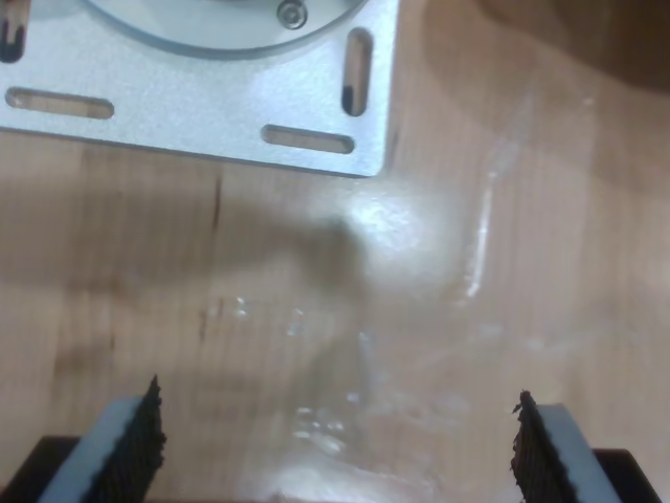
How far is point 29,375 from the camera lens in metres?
0.20

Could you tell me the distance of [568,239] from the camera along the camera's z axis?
0.23 metres

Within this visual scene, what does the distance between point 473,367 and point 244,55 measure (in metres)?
0.13

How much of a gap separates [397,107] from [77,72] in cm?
10.2

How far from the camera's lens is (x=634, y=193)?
0.786 feet

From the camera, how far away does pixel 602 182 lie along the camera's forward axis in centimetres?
23.6

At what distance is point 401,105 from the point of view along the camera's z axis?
219 mm

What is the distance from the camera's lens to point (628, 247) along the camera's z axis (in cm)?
24.0

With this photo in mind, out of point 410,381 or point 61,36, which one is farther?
point 410,381

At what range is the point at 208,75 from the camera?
0.20 metres

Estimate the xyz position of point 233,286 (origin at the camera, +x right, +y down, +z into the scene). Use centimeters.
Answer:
(-3.6, 1.2, 20.9)

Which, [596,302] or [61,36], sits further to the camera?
[596,302]

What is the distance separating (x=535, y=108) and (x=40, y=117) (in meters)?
0.16

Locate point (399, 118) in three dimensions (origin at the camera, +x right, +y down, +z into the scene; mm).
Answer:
(19, -45, 219)

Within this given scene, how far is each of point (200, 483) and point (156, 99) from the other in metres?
0.12

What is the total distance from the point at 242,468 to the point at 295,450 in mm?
18

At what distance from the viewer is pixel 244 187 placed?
0.684 ft

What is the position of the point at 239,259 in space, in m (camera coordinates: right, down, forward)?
(-0.034, 0.003, 0.209)

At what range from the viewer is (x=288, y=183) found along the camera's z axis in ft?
0.69

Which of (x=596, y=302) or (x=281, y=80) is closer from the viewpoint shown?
(x=281, y=80)

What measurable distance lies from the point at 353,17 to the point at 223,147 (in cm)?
6.0
